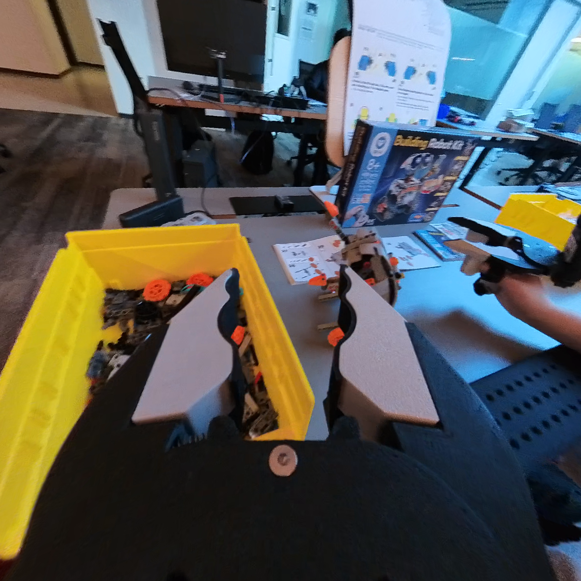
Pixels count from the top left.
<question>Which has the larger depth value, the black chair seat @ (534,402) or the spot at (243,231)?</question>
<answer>the spot at (243,231)</answer>
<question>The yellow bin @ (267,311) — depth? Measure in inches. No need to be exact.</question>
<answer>approx. 11 inches</answer>
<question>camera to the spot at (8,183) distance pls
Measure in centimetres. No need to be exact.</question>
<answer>approx. 185 centimetres</answer>
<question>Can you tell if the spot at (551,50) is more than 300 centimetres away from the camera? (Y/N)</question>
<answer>Y</answer>
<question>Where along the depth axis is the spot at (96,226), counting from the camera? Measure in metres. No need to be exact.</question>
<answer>approx. 1.63 metres</answer>
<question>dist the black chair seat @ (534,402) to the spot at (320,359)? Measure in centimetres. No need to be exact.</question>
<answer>approx. 28 centimetres</answer>
